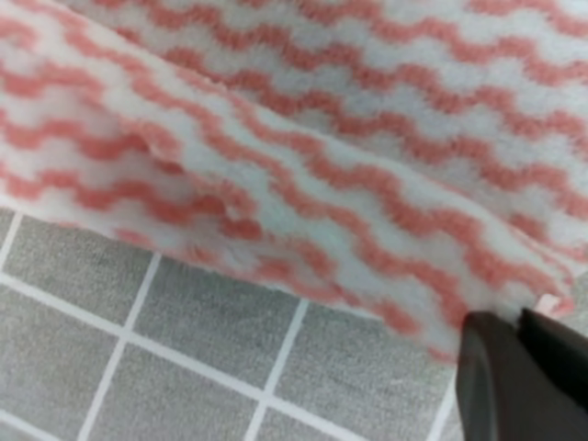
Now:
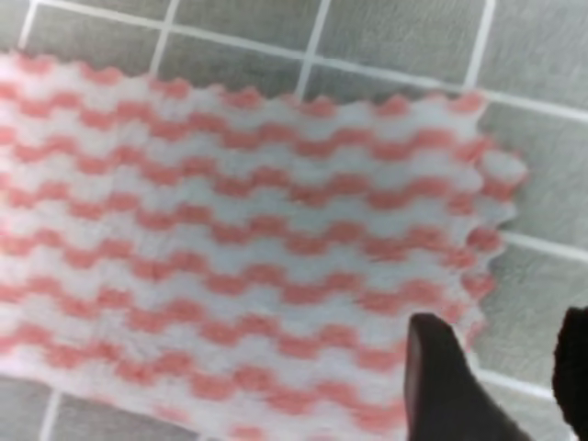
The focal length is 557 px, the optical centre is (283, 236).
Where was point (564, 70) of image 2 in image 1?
out of view
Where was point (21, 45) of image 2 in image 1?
out of view
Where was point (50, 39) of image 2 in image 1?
out of view
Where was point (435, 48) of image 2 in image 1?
out of view
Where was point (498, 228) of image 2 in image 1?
out of view
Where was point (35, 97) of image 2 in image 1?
out of view
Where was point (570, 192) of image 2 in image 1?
out of view
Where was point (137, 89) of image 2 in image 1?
out of view
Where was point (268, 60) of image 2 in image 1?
out of view
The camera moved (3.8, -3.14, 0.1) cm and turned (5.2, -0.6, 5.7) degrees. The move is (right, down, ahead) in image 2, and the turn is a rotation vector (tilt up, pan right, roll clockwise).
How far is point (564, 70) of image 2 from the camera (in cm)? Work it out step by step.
Same point in image 1: out of view, so can't triangulate
Depth ≈ 16.3 cm
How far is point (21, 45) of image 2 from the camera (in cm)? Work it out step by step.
Same point in image 1: out of view, so can't triangulate
Depth ≈ 19.0 cm
